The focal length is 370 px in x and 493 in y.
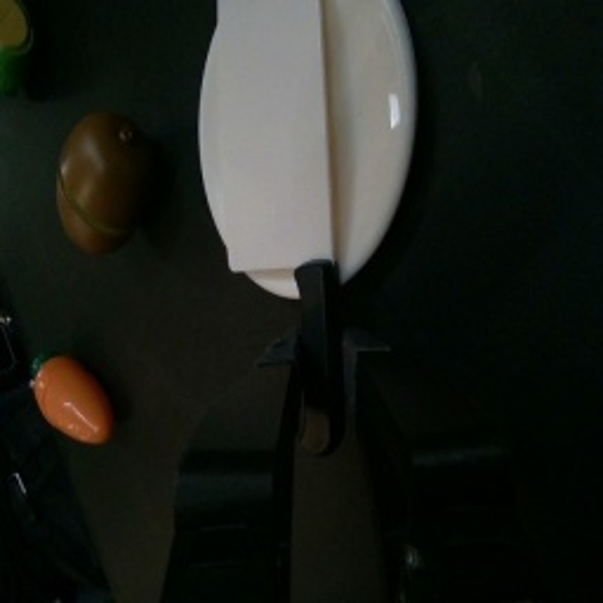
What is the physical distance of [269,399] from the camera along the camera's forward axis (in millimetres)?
92

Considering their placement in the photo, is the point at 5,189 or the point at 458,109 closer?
the point at 458,109

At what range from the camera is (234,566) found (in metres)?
0.066

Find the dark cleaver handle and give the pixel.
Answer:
(314, 319)

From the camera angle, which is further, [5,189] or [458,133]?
[5,189]

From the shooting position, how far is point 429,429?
7.6 centimetres

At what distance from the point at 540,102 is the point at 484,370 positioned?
0.067 m

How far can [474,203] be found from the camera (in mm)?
126

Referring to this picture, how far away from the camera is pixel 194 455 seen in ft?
0.239

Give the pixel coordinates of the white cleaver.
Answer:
(267, 142)

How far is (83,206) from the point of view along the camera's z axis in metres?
0.191

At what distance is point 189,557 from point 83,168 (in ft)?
0.569

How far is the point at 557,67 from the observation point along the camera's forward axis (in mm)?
110

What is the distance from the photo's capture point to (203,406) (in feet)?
0.701

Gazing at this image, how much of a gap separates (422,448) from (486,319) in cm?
6.9

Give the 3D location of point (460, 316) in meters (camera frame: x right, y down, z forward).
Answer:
(0.056, 0.005, 0.131)

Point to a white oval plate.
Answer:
(385, 118)

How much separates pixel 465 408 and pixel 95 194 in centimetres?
18.9

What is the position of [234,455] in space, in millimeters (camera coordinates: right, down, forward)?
(-14, 23, 73)

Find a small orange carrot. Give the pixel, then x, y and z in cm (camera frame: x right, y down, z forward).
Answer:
(71,401), at (-15.8, 5.2, 25.0)

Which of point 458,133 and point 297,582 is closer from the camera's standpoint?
point 458,133
